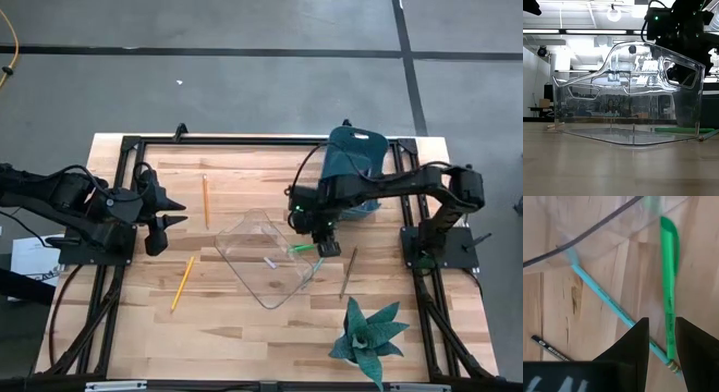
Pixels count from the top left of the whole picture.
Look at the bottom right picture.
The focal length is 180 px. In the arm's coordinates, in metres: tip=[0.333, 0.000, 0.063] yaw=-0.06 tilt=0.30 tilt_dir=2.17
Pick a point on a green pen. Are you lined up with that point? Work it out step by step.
Green pen: pixel (668, 277)
Spot straight below the gripper: (670, 304)
Error right in the image ≈ -0.002 m
Error up in the image ≈ 0.026 m
Image right, in the arm's axes = (cos(yaw), sin(yaw)) = (cos(-0.06), sin(-0.06)) = (0.998, -0.060)
Image up, in the arm's axes = (-sin(yaw), cos(yaw)) = (0.060, 0.998)
Move = error right * image right + error up * image up = -0.002 * (0.998, -0.060) + 0.026 * (0.060, 0.998) = (0.000, 0.026) m
Target = tip + move = (0.333, 0.000) + (0.000, 0.026) = (0.333, 0.026) m
Distance to move = sqrt(0.000^2 + 0.026^2) = 0.026 m
Lined up (within 0.02 m)? 0.026 >= 0.02, so no
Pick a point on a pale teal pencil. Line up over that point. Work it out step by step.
Pale teal pencil: pixel (610, 305)
Spot straight below the gripper: (670, 304)
Error right in the image ≈ -0.062 m
Error up in the image ≈ -0.004 m
Image right, in the arm's axes = (cos(yaw), sin(yaw)) = (cos(-0.06), sin(-0.06)) = (0.998, -0.060)
Image up, in the arm's axes = (-sin(yaw), cos(yaw)) = (0.060, 0.998)
Move = error right * image right + error up * image up = -0.062 * (0.998, -0.060) + (-0.004) * (0.060, 0.998) = (-0.062, 0.000) m
Target = tip + move = (0.333, 0.000) + (-0.062, 0.000) = (0.271, 0.000) m
Distance to move = sqrt((-0.062)^2 + 0.000^2) = 0.062 m
Lined up before moving (within 0.02 m)? 0.062 >= 0.02, so no
